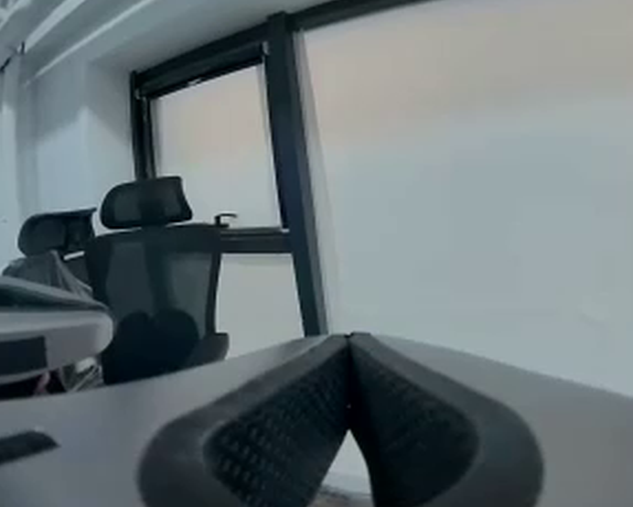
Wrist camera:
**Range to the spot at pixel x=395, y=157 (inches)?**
Around 45.9 in.

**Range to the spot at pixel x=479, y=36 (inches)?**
Around 36.1 in.

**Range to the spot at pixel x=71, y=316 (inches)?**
Around 6.5 in.

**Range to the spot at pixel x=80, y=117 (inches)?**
Around 56.0 in.

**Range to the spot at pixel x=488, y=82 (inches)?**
Around 37.6 in.

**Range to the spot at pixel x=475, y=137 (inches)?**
Around 40.4 in.

